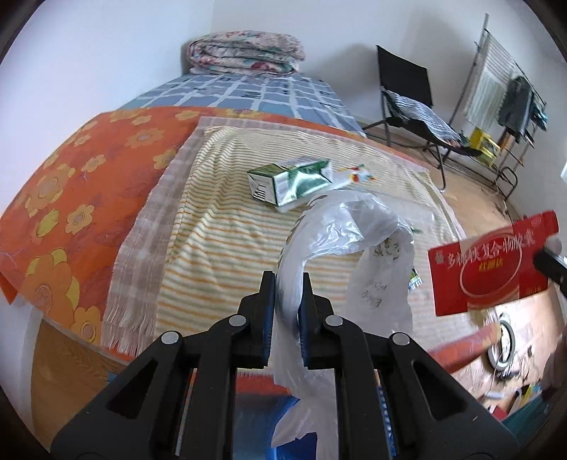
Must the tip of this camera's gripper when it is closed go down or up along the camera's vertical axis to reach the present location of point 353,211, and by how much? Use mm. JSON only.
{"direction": "up", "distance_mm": 41}

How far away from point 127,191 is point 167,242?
148 millimetres

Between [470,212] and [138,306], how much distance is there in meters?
1.777

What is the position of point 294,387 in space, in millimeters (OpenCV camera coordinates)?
(5, 83, 87)

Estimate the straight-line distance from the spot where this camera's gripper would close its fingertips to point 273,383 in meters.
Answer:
0.121

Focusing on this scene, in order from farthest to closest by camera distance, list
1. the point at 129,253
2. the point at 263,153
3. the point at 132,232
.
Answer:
the point at 263,153 → the point at 132,232 → the point at 129,253

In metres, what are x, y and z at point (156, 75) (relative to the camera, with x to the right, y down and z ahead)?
(-0.661, -0.767, 0.794)

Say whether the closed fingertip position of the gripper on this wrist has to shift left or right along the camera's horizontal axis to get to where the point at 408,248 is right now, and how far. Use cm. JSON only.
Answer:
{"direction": "right", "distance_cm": 7.6}

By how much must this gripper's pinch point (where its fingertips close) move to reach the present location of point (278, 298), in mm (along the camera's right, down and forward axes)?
(-2, -1, -37)

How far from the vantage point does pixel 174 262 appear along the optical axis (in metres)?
0.208

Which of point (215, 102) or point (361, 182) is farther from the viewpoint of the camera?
point (215, 102)

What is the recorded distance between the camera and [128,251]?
21.2 cm

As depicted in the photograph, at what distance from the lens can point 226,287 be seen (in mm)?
214

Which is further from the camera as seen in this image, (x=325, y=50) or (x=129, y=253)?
(x=325, y=50)

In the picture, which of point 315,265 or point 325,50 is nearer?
point 315,265

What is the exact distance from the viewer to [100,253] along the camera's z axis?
20.9 centimetres

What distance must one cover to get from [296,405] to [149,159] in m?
0.445

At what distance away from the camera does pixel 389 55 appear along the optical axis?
1.180 m

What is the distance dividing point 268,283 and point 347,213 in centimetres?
5.3

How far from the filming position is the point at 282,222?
290 millimetres

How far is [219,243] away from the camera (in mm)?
246

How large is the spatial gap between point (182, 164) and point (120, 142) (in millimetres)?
236

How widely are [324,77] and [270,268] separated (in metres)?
1.786

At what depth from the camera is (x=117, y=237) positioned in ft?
0.756

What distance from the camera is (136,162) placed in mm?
339

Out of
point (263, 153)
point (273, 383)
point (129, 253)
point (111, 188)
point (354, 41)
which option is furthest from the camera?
point (354, 41)

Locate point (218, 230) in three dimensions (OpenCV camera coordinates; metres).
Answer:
(-0.080, 0.009, 0.259)
